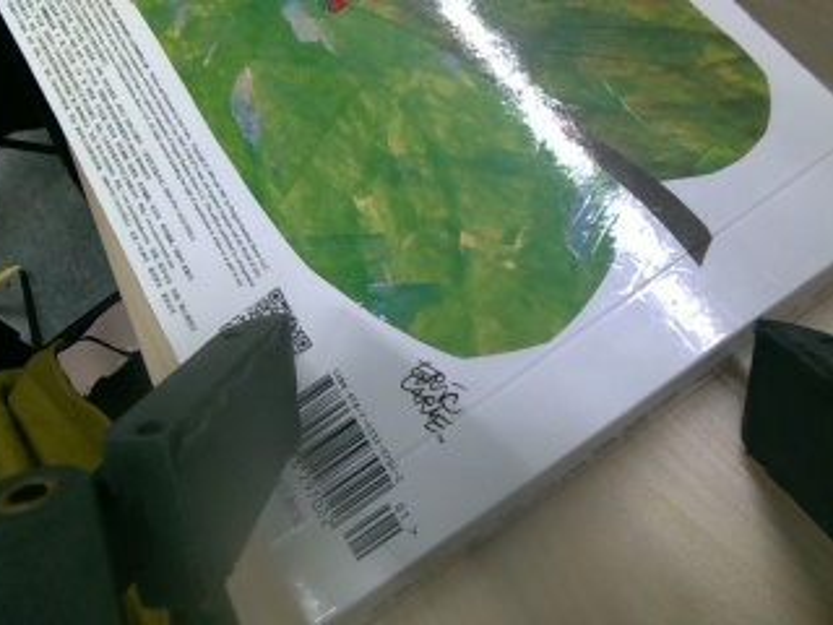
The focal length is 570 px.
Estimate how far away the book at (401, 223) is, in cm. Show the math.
True size ≈ 12.8 cm
Edge pixels: (161, 318), (800, 67)
Size in the image = sqrt((800 - 161)^2 + (318 - 67)^2) = 687 px
Depth = focal length * true size / size in the image = 570 * 12.8 / 687 = 10.6 cm
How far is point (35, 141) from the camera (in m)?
1.754
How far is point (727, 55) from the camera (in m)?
0.106
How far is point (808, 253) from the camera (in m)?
0.090
